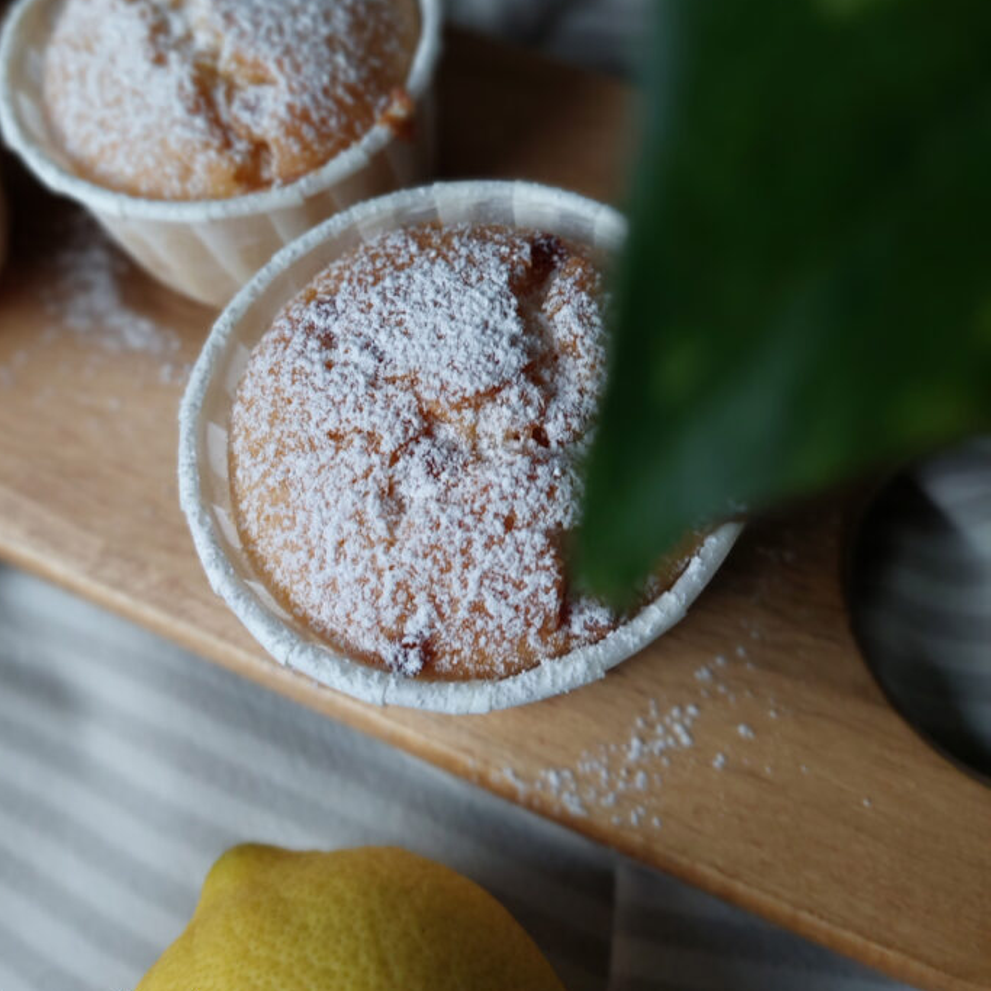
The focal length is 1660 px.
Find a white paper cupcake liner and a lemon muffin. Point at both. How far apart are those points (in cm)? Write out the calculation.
White paper cupcake liner: pixel (214, 454), depth ≈ 21.1 cm
Lemon muffin: pixel (425, 451), depth ≈ 19.6 cm
Gap across the image ≈ 2.7 cm
Depth gap = 21.1 − 19.6 = 1.5 cm
Total distance = √(gap across the image² + depth gap²) = √(2.7² + 1.5²) = 3.1 cm
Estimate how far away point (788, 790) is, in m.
0.200
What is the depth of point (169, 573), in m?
0.226
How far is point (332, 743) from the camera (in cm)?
24.1
